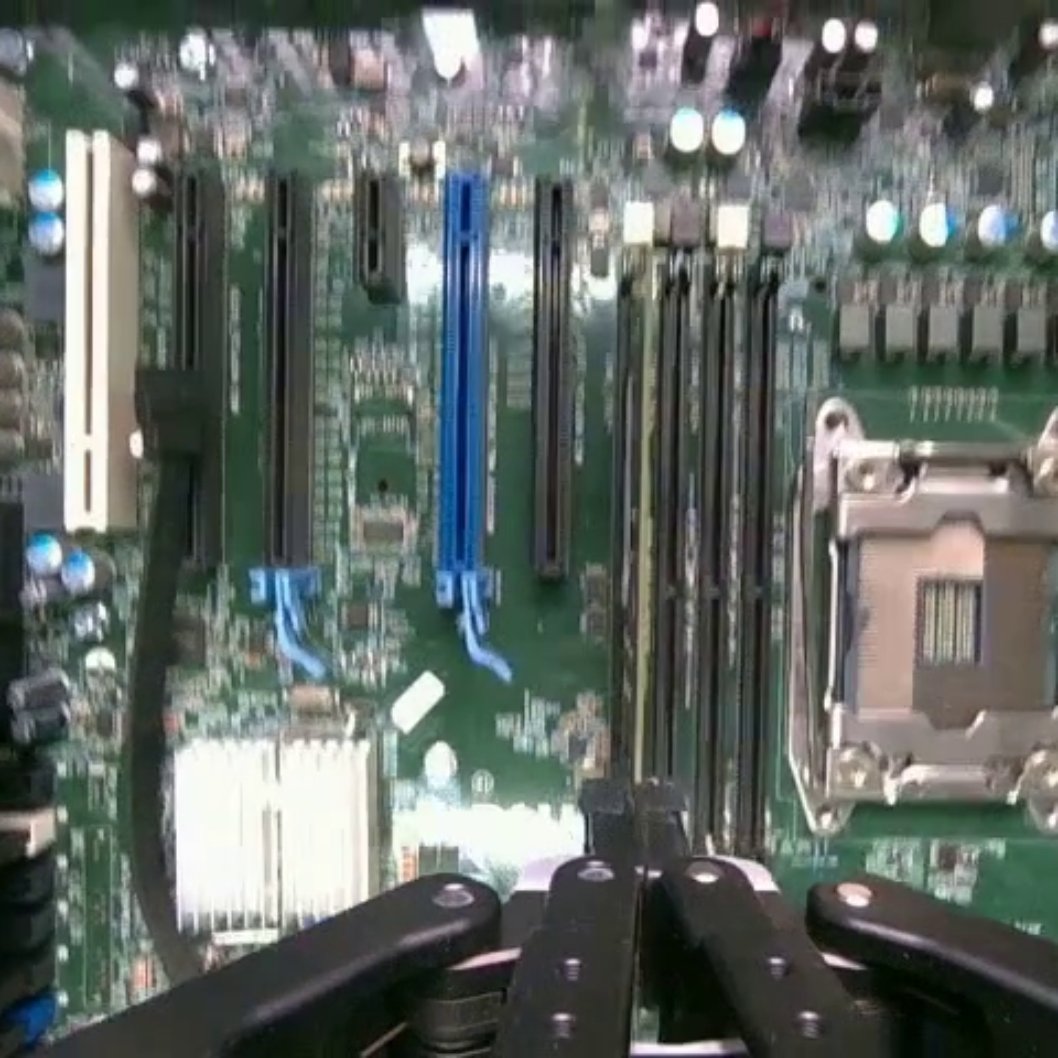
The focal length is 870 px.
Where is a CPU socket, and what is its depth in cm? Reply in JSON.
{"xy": [959, 583], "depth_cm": 20.6}
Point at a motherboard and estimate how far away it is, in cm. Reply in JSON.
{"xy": [671, 364], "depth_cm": 20.4}
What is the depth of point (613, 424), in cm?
20.5
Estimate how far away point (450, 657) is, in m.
0.207
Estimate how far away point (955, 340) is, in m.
0.200
